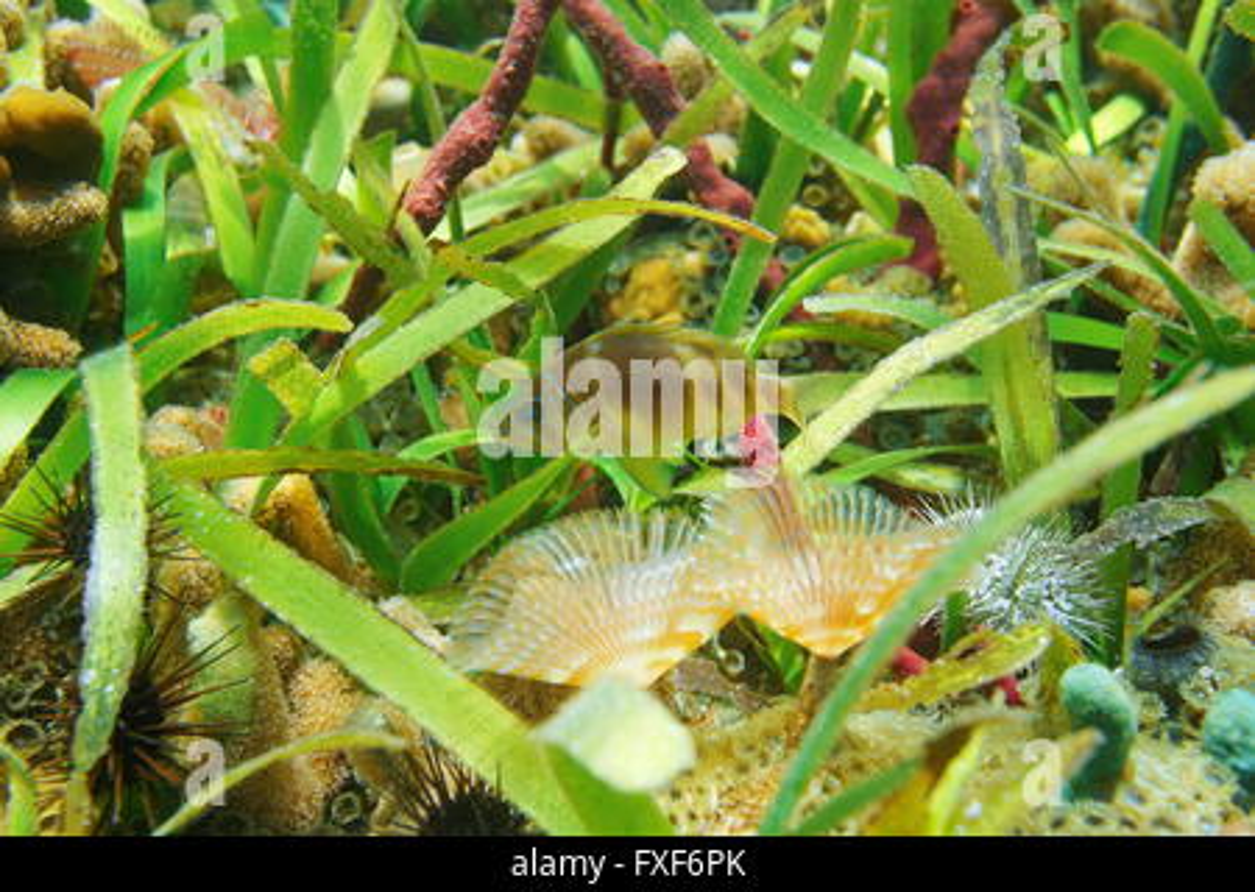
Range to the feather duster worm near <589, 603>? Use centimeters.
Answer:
36.9 centimeters
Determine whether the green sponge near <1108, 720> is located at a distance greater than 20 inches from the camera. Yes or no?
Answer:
No
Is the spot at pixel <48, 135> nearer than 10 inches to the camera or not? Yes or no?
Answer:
No
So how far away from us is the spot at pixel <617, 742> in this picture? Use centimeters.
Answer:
29.0 centimeters
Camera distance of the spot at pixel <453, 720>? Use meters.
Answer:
0.351 meters
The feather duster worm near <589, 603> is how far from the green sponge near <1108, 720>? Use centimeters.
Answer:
11.7 centimeters
